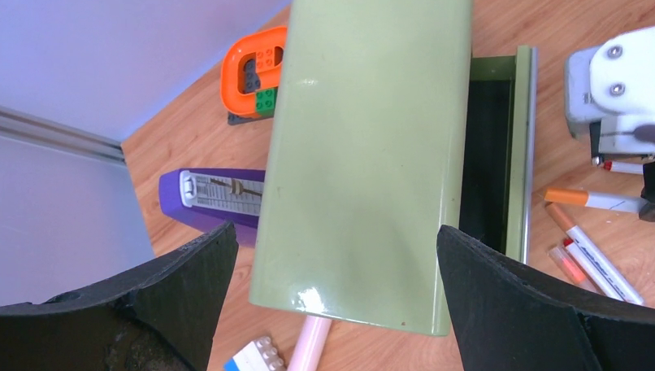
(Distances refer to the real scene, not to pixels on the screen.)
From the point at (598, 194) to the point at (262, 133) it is 42.6 cm.
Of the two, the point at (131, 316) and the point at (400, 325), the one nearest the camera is the point at (131, 316).
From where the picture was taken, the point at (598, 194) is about 33.5 cm away.
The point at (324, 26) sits 28.2 cm from the camera.
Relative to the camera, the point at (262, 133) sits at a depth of 53.4 cm.
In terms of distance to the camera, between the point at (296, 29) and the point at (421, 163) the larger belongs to the point at (296, 29).
